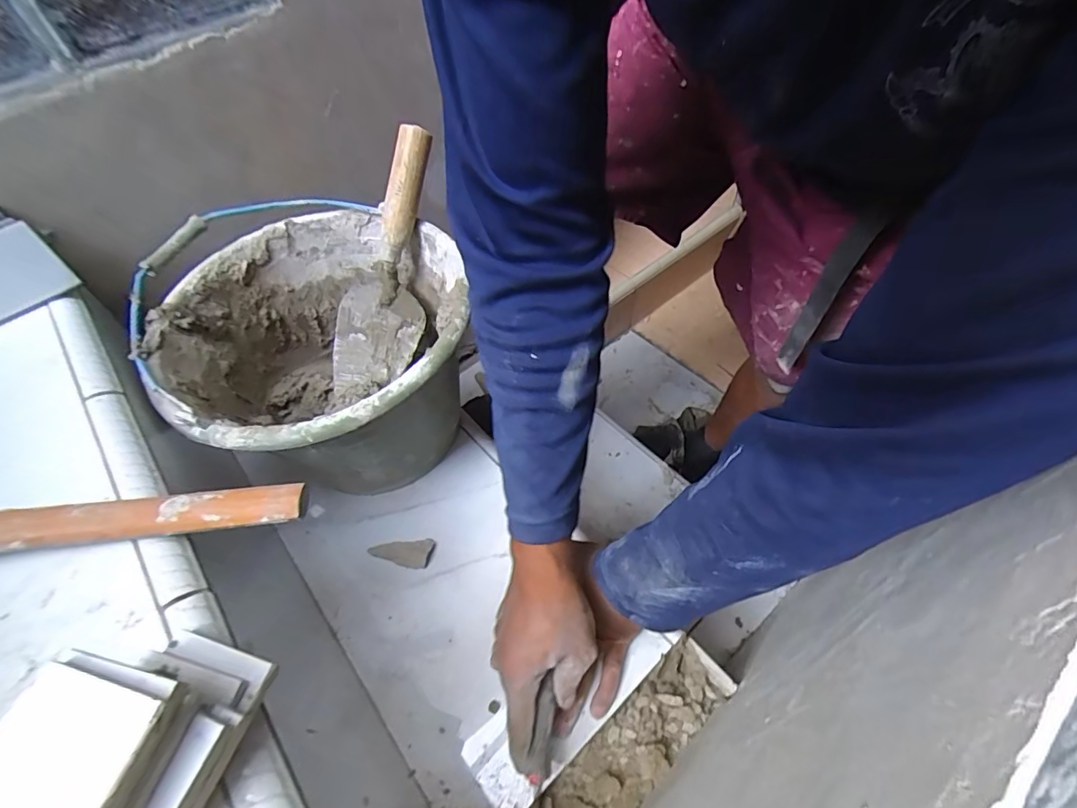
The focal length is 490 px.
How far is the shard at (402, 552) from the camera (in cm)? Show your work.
Opposite edges: (368, 553), (435, 547)
True size ≈ 7.3 cm
Size in the image = √((435 - 368)² + (553 - 547)²) = 67 px
Depth = focal length · true size / size in the image = 490 · 7.3 / 67 = 53.4 cm
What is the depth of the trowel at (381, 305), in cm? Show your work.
Opposite edges: (429, 134), (340, 404)
True size ≈ 31.1 cm
Size in the image = √((429 - 340)² + (404 - 134)²) = 284 px
Depth = focal length · true size / size in the image = 490 · 31.1 / 284 = 53.7 cm
